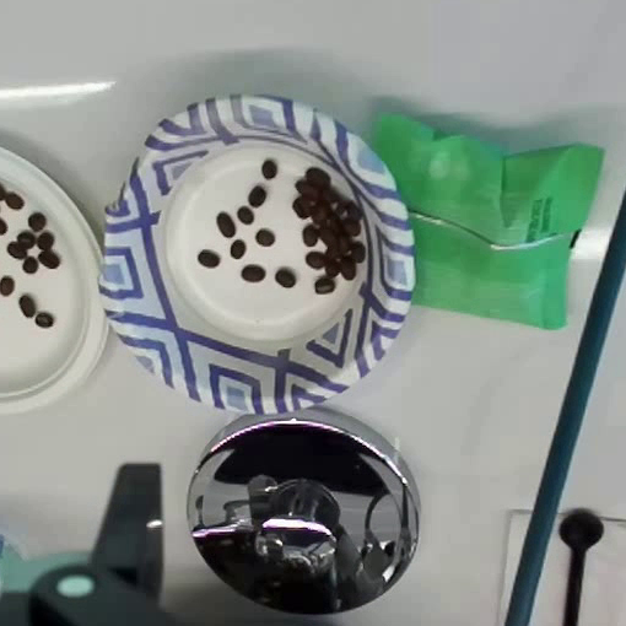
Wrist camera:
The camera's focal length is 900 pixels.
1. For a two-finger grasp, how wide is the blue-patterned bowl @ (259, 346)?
about 0.141 m
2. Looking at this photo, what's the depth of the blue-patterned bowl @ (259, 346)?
about 0.459 m
